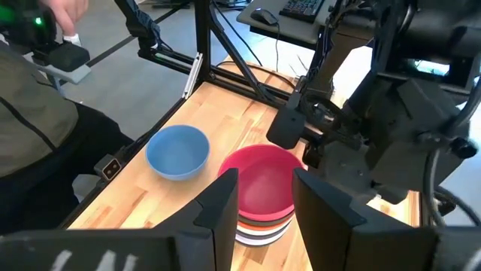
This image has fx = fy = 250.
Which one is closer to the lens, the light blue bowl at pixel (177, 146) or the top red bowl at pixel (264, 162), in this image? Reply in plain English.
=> Of the light blue bowl at pixel (177, 146) and the top red bowl at pixel (264, 162), the shallower in depth is the top red bowl.
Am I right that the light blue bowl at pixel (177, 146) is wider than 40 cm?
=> no
